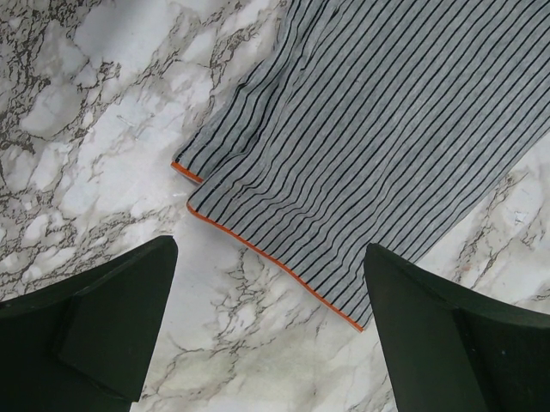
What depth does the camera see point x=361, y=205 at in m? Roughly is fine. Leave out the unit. 0.22
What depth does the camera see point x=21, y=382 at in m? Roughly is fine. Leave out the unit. 0.06
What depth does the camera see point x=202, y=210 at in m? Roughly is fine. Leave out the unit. 0.21
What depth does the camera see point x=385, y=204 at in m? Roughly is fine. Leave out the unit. 0.22
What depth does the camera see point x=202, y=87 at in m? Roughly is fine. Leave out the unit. 0.20
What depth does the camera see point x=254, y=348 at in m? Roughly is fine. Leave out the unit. 0.24
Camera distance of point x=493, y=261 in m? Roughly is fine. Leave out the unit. 0.24
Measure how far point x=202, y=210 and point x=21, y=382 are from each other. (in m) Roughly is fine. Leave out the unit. 0.15
